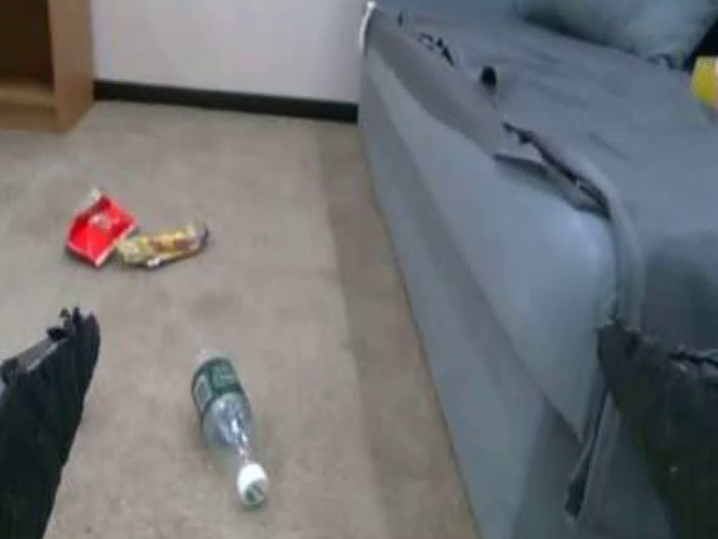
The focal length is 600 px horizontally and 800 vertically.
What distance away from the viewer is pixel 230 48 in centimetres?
182.9

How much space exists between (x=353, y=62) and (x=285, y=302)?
3.399 ft

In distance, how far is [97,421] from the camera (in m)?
0.69

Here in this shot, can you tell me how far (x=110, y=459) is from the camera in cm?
65.0

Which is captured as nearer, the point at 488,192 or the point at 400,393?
the point at 488,192

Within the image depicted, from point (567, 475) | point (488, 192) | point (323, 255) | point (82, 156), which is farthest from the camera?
point (82, 156)

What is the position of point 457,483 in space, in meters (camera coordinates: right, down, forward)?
(0.115, 0.191, 0.710)

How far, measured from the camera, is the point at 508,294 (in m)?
0.56

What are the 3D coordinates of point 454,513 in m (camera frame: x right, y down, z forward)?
(0.105, 0.206, 0.669)

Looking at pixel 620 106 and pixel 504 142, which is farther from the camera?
pixel 620 106

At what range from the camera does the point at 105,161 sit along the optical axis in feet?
4.62

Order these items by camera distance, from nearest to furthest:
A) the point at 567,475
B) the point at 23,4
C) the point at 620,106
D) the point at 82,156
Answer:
the point at 567,475 → the point at 620,106 → the point at 82,156 → the point at 23,4

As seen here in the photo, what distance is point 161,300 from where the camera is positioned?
941 millimetres

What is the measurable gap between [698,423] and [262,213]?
1214mm

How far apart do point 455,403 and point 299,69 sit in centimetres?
130.9

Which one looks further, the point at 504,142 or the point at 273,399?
the point at 273,399

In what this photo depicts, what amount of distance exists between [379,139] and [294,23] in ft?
2.08

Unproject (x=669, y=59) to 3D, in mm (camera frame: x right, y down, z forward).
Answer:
(528, -266, 1113)

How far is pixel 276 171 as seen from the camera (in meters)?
1.50

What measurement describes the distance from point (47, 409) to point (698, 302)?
44.8 cm

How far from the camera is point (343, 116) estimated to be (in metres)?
1.95

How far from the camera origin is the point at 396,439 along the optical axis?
29.81 inches

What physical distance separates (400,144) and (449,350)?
423 millimetres
